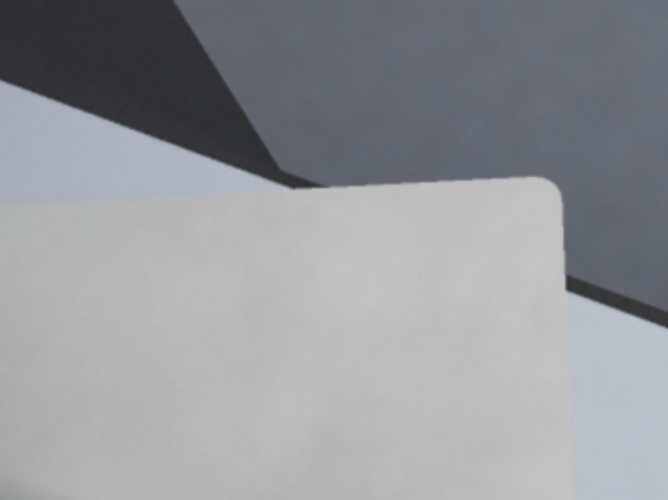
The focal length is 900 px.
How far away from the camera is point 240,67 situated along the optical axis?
3.989 feet

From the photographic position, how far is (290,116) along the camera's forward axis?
128.8 centimetres

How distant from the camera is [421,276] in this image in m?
0.390

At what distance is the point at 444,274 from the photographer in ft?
1.270

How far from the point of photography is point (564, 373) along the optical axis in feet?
1.171

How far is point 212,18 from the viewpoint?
3.684 feet

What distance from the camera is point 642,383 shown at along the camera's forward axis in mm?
348

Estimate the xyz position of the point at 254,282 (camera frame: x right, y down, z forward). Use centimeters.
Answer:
(-3.5, 1.5, 40.9)

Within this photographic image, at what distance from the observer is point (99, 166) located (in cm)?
45.7

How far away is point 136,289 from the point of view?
422 millimetres
